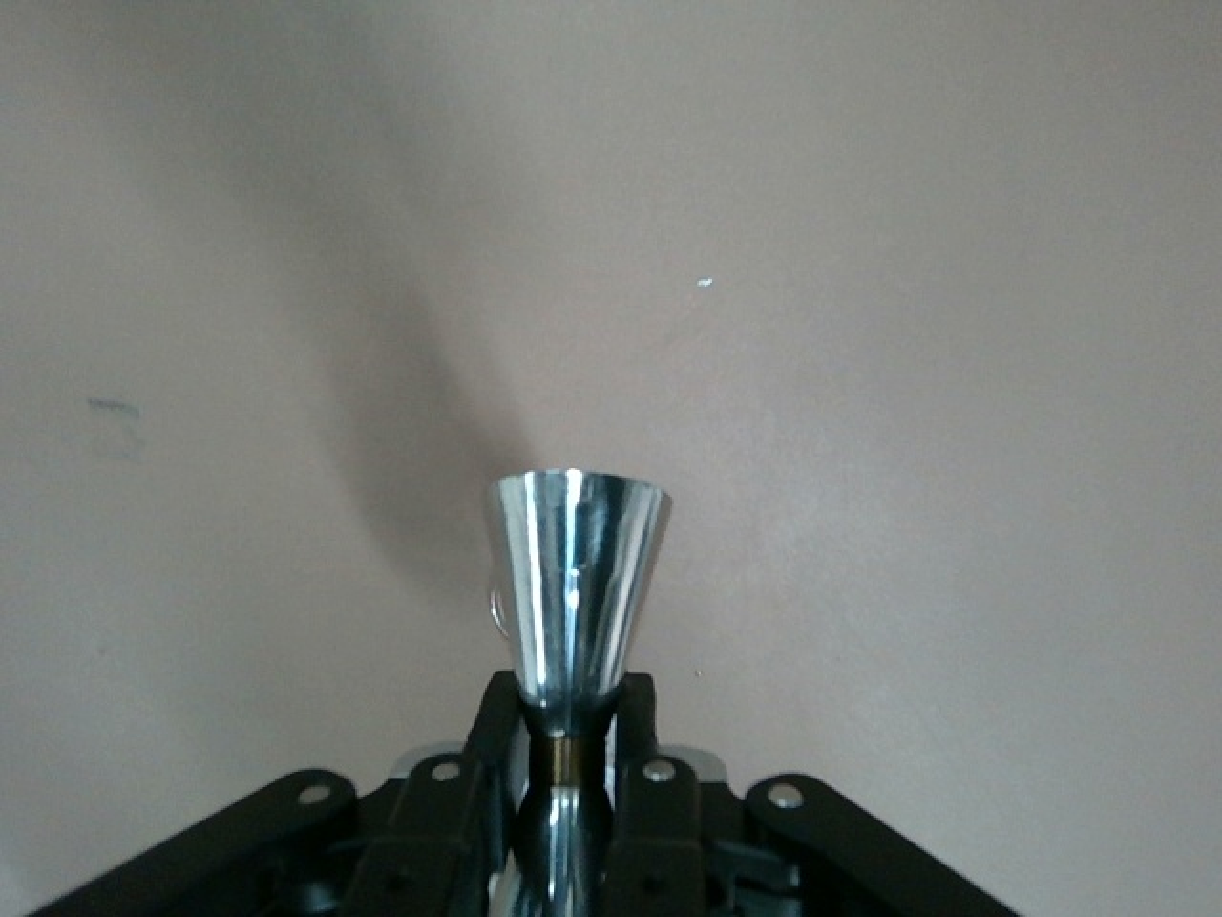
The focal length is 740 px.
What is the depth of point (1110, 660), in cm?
37.2
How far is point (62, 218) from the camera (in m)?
0.276
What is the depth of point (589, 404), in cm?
31.2
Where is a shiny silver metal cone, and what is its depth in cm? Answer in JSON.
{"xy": [575, 533], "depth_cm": 14.3}
